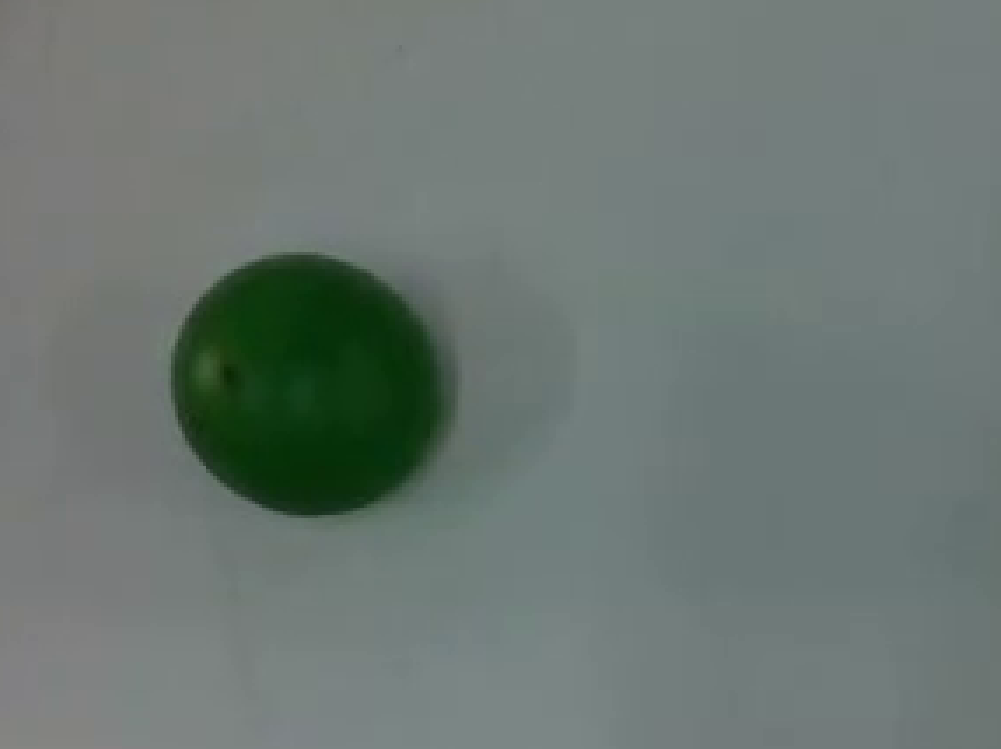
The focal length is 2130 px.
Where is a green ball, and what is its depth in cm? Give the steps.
Location: (313, 393)
Opposite edges: (213, 292), (403, 482)
Apparent size = sqrt((403 - 213)^2 + (482 - 292)^2) = 269 px
True size ≈ 4.4 cm
Depth = focal length * true size / apparent size = 2130 * 4.4 / 269 = 34.8 cm
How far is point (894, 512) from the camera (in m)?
0.381
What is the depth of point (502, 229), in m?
0.399
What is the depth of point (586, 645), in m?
0.378
